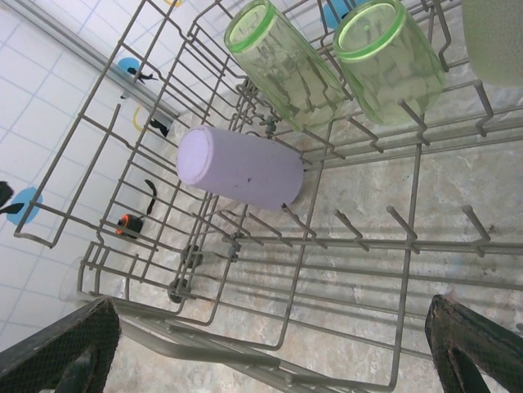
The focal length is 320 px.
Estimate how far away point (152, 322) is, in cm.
25.4
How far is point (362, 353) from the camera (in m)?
0.28
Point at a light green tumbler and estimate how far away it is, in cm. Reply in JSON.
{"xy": [389, 61], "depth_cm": 26.2}
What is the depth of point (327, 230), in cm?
36.8
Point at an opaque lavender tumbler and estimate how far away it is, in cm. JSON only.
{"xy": [249, 169], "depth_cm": 32.3}
